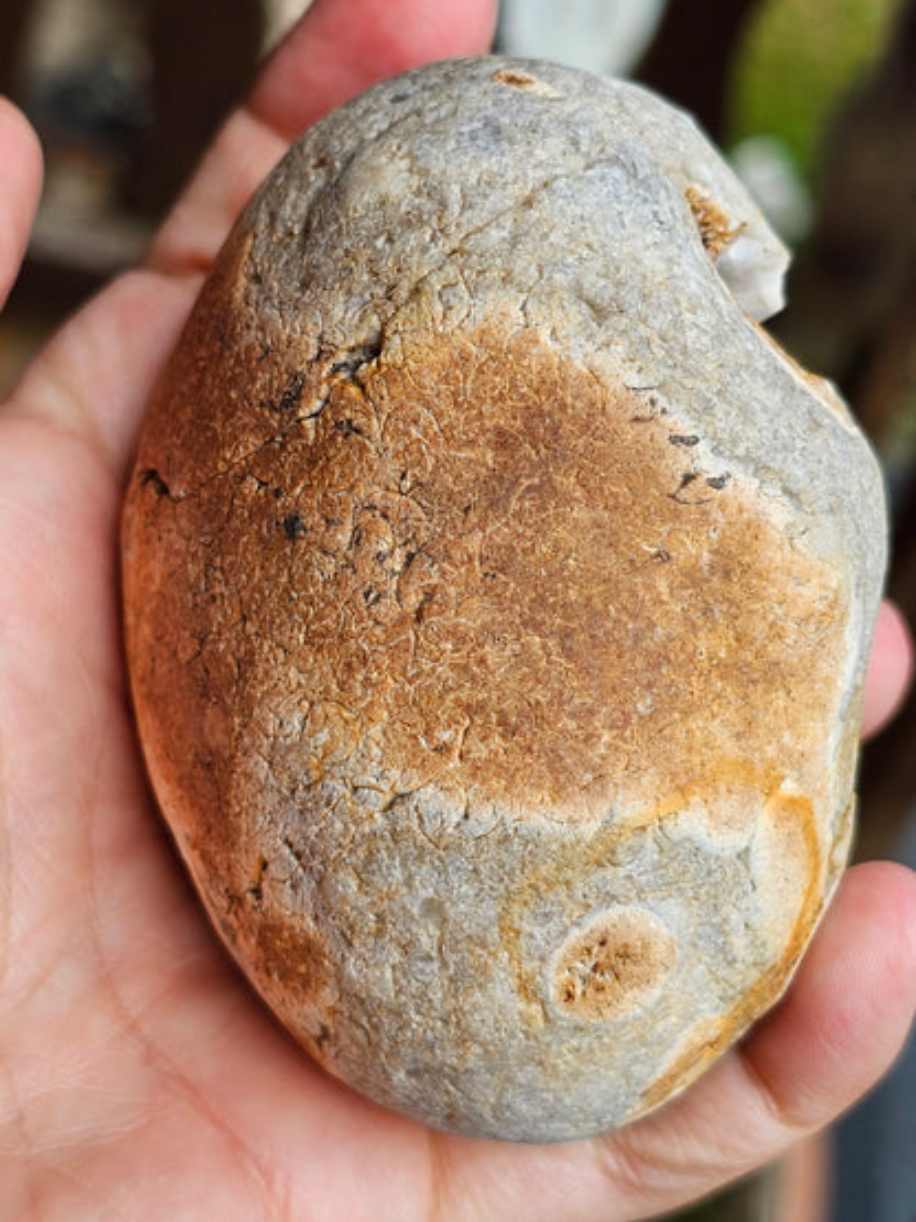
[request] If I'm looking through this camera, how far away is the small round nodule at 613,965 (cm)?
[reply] 22.1 centimeters.
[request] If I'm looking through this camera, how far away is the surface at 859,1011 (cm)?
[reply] 24.4 centimeters.
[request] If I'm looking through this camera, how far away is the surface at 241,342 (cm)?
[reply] 23.3 centimeters.
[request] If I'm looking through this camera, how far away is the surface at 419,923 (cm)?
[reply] 22.1 centimeters.
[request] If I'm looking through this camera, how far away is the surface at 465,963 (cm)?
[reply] 22.1 centimeters.
